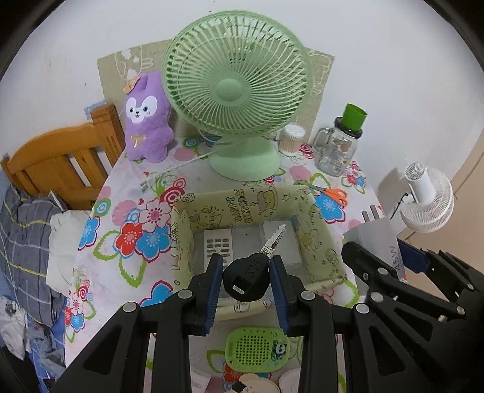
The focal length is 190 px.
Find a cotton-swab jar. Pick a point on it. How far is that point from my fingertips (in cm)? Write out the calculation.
Where the fingertips would meet: at (243, 259), depth ≈ 13.1 cm
Cotton-swab jar: at (291, 139), depth ≈ 42.3 cm
Forward = object depth - fingertip depth = 42.3 - 13.1 = 29.2 cm
Right of the fingertips ≈ 11.5 cm
Down from the fingertips ≈ -21.2 cm
Straight-line distance = √(forward² + right² + down²) = √(29.2² + 11.5² + (-21.2)²) = 37.9 cm
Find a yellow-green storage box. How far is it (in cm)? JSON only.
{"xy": [242, 202], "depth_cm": 26.4}
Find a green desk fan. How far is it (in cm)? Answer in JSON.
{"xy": [239, 99], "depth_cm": 21.2}
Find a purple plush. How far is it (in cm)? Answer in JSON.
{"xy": [146, 121], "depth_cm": 33.4}
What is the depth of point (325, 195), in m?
0.40
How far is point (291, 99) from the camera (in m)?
0.22
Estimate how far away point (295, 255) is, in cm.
26.6
